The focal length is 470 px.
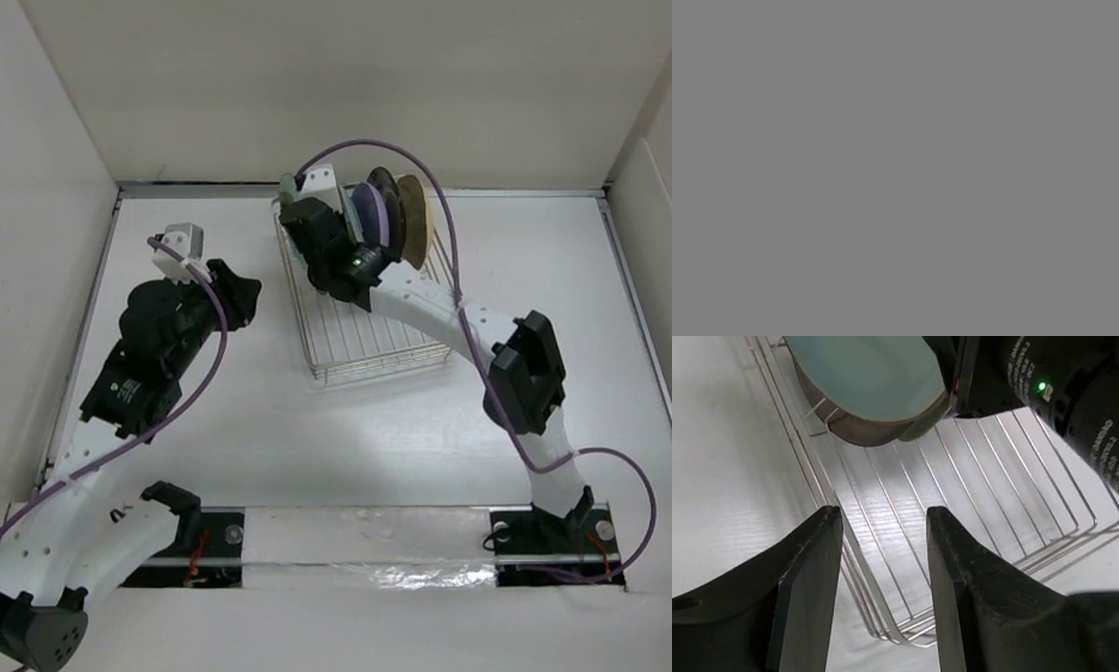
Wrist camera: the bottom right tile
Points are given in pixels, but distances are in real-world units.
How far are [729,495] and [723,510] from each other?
0.014m

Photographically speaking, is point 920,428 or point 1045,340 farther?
point 920,428

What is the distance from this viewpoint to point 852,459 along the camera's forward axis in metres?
0.478

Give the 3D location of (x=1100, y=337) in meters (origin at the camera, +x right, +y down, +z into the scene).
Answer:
(0.078, -0.063, 0.172)

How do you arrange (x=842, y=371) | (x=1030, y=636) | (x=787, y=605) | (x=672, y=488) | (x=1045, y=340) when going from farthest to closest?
(x=672, y=488) > (x=842, y=371) > (x=1045, y=340) > (x=787, y=605) > (x=1030, y=636)

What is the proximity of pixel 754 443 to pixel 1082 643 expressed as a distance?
0.439 m

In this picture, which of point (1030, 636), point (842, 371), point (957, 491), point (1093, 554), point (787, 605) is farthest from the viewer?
point (1093, 554)

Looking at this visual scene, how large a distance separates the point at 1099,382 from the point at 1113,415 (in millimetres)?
15

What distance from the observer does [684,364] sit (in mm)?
443

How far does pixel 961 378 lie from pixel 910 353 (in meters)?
0.111

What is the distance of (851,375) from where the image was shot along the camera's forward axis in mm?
362

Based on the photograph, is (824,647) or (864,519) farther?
(864,519)

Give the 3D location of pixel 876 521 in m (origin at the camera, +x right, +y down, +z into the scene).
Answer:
(-0.019, 0.016, 0.465)

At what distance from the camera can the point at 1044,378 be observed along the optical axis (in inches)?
7.39

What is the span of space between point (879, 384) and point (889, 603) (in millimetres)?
202

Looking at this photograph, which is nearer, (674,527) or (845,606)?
(674,527)

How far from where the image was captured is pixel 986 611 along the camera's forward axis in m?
0.067

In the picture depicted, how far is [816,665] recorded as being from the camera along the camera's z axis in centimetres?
11.4

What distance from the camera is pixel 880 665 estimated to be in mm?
420

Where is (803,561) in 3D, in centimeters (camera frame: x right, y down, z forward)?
(-1.9, 1.2, 9.8)

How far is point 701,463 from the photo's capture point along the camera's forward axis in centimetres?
41.8

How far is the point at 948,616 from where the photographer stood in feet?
0.309

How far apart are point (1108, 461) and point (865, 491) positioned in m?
0.320
